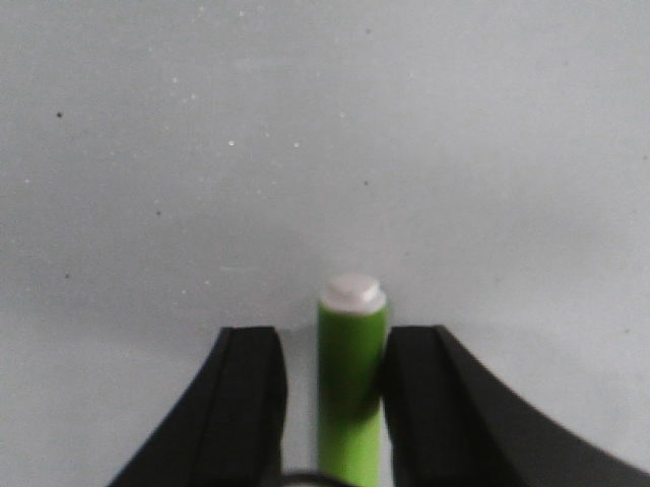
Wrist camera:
Operator: For this image, is the camera closer to the spot at pixel x=86, y=443 or not, when compared with the spot at pixel x=603, y=107? Answer in JSON.
Robot: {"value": false}
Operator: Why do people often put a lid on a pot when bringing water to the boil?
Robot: A lid keeps the heat in, so the water boils sooner.
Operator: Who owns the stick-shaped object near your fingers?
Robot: Can't tell from the photo.
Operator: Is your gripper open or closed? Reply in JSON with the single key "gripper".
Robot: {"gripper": "open"}
Operator: Tell me how far into the scene the lime green marker at pixel x=351, y=392 sits, measured from the camera. Use cm. Answer in JSON.
Robot: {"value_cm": 11.6}
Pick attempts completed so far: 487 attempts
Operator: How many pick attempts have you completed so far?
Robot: I have completed 487 attempts so far.
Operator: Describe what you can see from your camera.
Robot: A green, marker-like stick with a pale end is between my two black gripper fingers. Behind it is a plain grey surface scattered with small dark and light specks. Part of a dark curved shape shows at the bottom edge.
Operator: how far away is the spot at pixel x=539, y=457 from the camera in this shot
Use cm. Answer in JSON.
Robot: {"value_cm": 7.0}
Operator: How far are the spot at pixel x=73, y=86 and the lime green marker at pixel x=351, y=392 from each other (cm)? Answer in JSON.
Robot: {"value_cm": 9.3}
